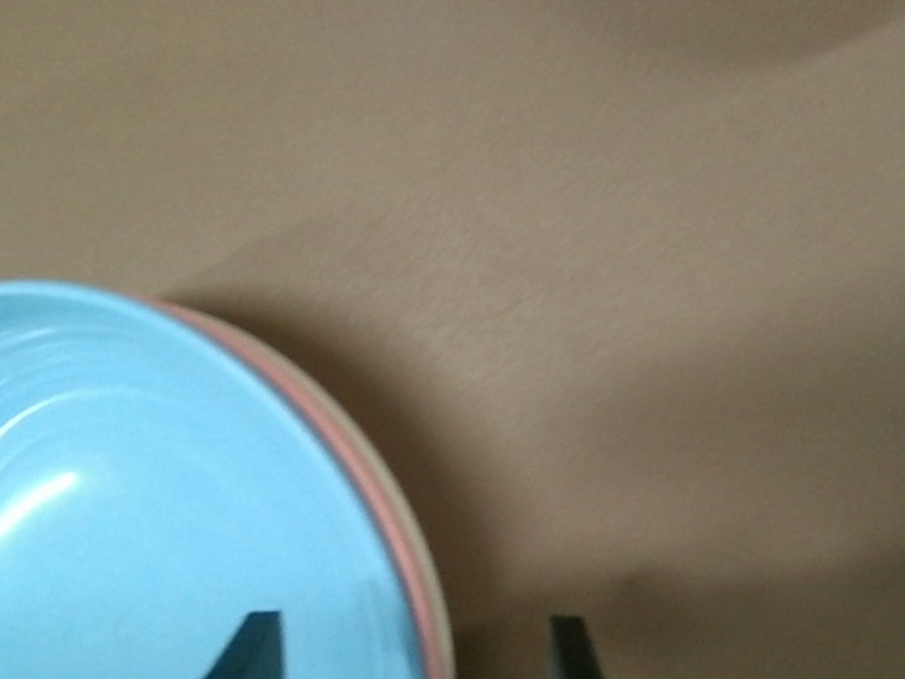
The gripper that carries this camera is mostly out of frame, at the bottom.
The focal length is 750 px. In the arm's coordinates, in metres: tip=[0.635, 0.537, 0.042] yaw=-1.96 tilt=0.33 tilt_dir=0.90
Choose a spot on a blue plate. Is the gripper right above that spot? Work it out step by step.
Blue plate: pixel (80, 490)
Going straight down, the gripper lands at: (430, 643)
Gap right in the picture ~ -0.119 m
Gap up in the picture ~ 0.027 m
Picture right, in the arm's axes = (cos(yaw), sin(yaw)) = (cos(-1.96), sin(-1.96)) = (-0.379, -0.925)
Picture up, in the arm's axes = (-sin(yaw), cos(yaw)) = (0.925, -0.379)
Move = gap right * picture right + gap up * picture up = -0.119 * (-0.379, -0.925) + 0.027 * (0.925, -0.379) = (0.070, 0.100) m
Goal = tip + move = (0.635, 0.537) + (0.070, 0.100) = (0.705, 0.637) m
Length of the move = sqrt(0.070**2 + 0.100**2) = 0.122 m
Lined up (within 0.02 m)? 0.122 >= 0.02, so no
